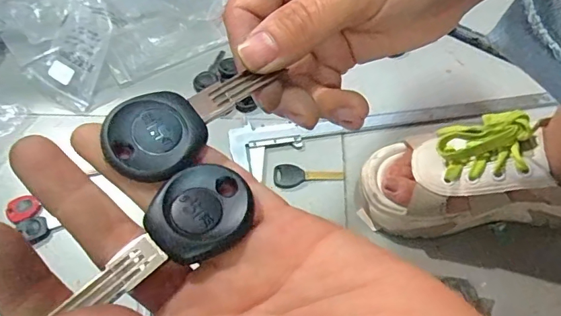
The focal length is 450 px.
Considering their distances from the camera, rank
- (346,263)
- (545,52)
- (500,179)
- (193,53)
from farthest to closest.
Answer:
(193,53) > (500,179) > (545,52) > (346,263)

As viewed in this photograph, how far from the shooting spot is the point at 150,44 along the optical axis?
0.58 metres

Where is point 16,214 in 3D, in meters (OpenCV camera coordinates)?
(-0.269, 0.057, 0.456)

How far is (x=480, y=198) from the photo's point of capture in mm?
398

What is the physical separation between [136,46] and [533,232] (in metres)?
0.51

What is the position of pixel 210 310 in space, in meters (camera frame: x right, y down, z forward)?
(-0.020, 0.043, 0.126)

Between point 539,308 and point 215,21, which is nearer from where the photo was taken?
point 539,308

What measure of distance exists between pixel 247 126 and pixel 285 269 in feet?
1.29

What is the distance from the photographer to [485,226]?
0.45 metres

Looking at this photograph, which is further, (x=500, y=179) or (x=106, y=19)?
(x=106, y=19)

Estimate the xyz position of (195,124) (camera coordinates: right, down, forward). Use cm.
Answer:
(-2.8, -1.1, 14.9)

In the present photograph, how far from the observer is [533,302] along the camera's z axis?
0.41 meters

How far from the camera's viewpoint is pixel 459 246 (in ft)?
1.47

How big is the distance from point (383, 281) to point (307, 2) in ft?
0.33

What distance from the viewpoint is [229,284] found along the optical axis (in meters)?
0.13

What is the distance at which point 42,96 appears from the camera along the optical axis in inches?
21.28

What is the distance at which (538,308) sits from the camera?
1.346ft

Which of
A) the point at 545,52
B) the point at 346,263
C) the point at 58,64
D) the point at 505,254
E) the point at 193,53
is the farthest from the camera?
the point at 193,53

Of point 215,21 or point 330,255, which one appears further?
point 215,21

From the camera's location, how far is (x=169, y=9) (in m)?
0.61

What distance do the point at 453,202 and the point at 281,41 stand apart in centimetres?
29.8

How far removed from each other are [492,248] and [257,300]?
1.289ft

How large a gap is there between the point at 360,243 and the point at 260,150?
37.2 cm
